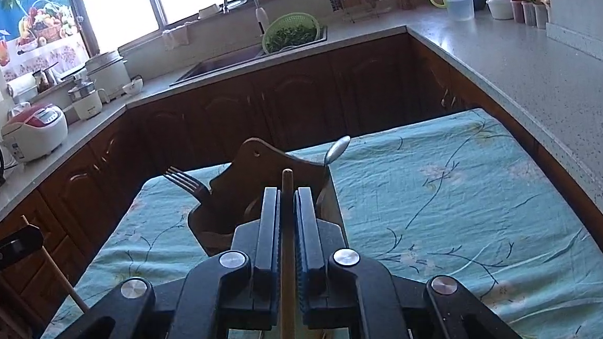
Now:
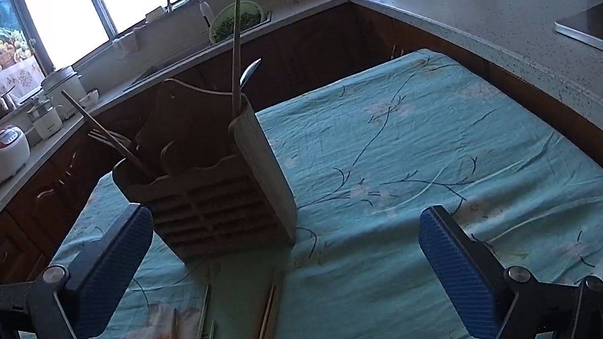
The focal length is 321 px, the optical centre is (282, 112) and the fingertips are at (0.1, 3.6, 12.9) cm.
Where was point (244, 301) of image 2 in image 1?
out of view
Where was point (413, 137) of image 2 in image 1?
[462, 210]
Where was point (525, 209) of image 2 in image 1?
[543, 300]
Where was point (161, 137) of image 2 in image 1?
[237, 186]
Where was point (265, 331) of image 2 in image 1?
out of view
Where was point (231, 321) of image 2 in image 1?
out of view
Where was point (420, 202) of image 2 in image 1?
[460, 277]
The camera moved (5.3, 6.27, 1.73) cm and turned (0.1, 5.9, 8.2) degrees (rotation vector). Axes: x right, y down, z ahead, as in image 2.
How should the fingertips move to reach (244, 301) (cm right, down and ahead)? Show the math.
Match in image 1: out of view, so can't triangulate
Estimated depth ≈ 24.0 cm
Right of the camera ≈ -3.2 cm
Down from the camera ≈ 16.2 cm
Offset = (right, down, depth) − fingertips = (-3.2, 16.2, 24.0) − (0.1, 3.6, 12.9) = (-3.3, 12.6, 11.1) cm
Between the fingers? no
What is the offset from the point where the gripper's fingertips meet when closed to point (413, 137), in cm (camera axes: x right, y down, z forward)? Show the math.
Match in image 1: (462, 210)
Lens distortion: too large to triangulate
Estimated depth ≈ 34.2 cm
Right of the camera ≈ 14.9 cm
Down from the camera ≈ 2.8 cm
Offset = (right, down, depth) − fingertips = (14.9, 2.8, 34.2) − (0.1, 3.6, 12.9) = (14.8, -0.8, 21.3) cm
Between the fingers? no
